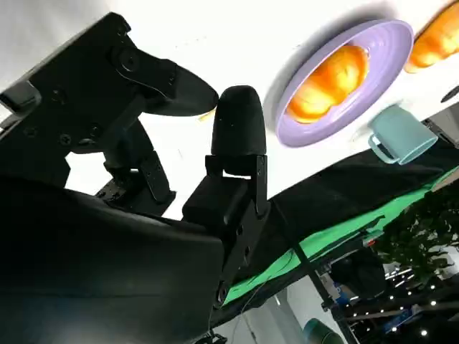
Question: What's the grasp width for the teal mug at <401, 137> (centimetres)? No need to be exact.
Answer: 12 centimetres

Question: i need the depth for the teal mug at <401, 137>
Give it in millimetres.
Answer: 505 millimetres

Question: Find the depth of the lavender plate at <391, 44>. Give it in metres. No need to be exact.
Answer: 0.34 metres

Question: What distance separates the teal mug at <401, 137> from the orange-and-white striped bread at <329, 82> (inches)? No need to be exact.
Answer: 11 inches

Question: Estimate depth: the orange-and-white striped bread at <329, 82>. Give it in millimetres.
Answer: 303 millimetres

